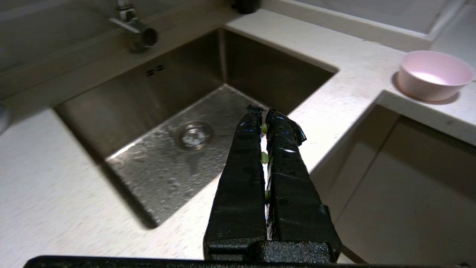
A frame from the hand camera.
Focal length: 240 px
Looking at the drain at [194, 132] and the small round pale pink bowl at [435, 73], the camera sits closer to the small round pale pink bowl.
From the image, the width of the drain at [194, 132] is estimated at 10.3 cm.
